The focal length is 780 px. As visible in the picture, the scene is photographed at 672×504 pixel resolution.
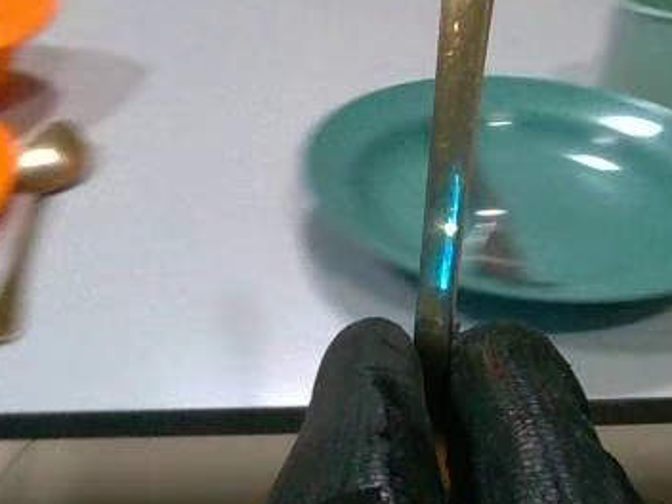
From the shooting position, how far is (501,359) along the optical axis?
3.25 inches

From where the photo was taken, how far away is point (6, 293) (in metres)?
0.35

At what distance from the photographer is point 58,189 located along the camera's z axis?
0.42 metres

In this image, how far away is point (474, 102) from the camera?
0.292 feet

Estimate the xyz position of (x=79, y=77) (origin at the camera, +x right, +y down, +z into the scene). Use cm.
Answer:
(-17.4, -11.8, 54.3)

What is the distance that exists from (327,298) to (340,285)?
11mm

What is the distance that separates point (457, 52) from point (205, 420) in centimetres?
22.7

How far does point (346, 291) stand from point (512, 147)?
14.3cm

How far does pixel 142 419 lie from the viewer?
288 mm

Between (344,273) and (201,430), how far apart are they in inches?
3.91

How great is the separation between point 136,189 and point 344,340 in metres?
0.35

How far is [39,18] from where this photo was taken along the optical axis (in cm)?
51.0

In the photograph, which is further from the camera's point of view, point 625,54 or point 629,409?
point 625,54

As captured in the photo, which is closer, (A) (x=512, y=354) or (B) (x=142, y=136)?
(A) (x=512, y=354)

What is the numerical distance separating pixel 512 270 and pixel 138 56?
1.150ft

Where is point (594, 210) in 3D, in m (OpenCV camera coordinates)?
(0.129, -0.020, 0.383)

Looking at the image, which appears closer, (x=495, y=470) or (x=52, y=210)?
(x=495, y=470)

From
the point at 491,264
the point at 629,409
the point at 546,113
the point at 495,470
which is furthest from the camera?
the point at 546,113

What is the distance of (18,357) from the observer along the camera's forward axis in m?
0.31

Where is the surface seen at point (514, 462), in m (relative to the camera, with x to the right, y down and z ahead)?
(0.016, 0.018, 0.066)

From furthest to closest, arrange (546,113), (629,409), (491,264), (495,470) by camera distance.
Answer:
(546,113)
(491,264)
(629,409)
(495,470)

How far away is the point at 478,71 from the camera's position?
3.47 inches

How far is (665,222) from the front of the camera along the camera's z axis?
36.5 cm
